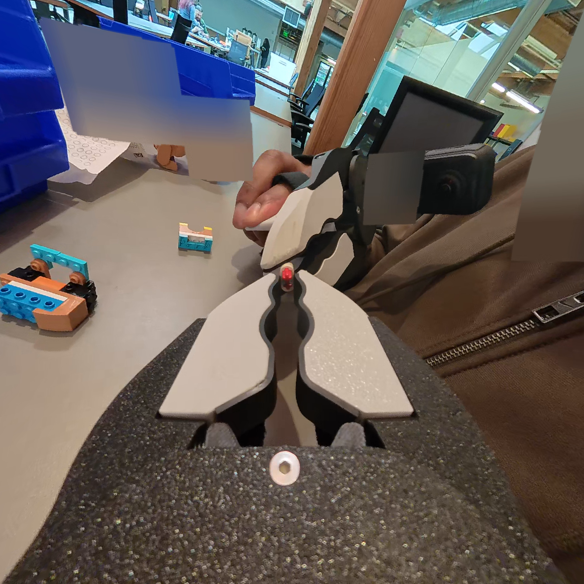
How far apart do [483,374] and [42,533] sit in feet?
0.64

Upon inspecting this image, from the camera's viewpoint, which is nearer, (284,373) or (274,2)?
(284,373)

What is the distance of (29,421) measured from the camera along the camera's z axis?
0.405 ft

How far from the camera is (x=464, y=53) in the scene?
275.8 cm

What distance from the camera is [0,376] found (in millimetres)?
132

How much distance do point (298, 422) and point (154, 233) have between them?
0.23 m

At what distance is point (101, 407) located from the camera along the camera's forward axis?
0.14 meters

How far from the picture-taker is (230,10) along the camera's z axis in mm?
4904

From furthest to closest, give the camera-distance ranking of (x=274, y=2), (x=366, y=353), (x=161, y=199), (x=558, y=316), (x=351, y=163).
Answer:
(x=274, y=2) → (x=161, y=199) → (x=351, y=163) → (x=558, y=316) → (x=366, y=353)

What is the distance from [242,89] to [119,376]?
0.84 m

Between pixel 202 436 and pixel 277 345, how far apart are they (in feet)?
0.51

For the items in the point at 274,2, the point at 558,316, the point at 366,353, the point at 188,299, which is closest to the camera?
the point at 366,353

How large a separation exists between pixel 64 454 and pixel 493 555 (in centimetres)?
16.7

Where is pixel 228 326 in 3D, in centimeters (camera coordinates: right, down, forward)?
(-2.3, 1.2, 9.0)

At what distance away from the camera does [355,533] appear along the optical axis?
4.1 cm

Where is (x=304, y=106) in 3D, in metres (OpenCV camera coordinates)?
(0.193, -3.063, 4.259)

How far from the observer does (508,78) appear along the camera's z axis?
4.38 metres

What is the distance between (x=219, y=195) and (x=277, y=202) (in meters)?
0.25

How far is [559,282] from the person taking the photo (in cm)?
15.9

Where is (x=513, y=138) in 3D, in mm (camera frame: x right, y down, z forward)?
(3011, -2084, 3568)

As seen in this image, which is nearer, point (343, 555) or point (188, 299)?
point (343, 555)

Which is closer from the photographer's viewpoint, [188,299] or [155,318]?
[155,318]

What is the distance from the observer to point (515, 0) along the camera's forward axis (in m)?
2.99
